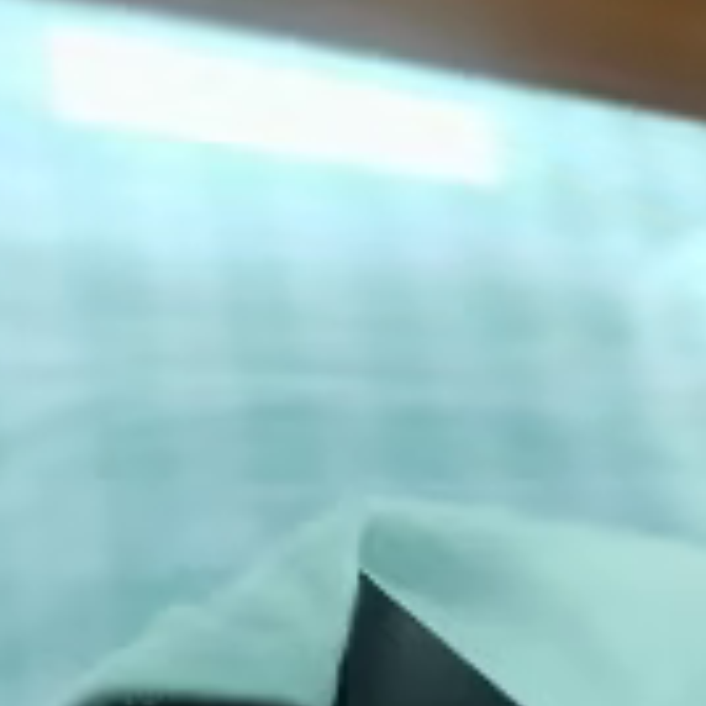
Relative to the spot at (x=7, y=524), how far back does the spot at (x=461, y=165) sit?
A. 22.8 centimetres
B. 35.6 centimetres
A.

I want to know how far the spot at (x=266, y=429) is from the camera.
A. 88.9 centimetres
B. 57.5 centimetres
B.

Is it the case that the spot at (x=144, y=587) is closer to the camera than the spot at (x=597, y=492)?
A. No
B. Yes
B.

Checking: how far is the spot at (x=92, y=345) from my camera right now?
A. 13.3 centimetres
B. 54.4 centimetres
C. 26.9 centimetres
B.

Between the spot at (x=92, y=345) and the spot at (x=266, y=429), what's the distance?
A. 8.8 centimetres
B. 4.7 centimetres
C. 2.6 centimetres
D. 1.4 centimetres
A.

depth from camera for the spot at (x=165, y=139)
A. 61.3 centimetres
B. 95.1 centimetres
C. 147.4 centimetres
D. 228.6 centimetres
A.

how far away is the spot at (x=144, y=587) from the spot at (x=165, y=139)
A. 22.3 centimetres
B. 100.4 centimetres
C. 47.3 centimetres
A.

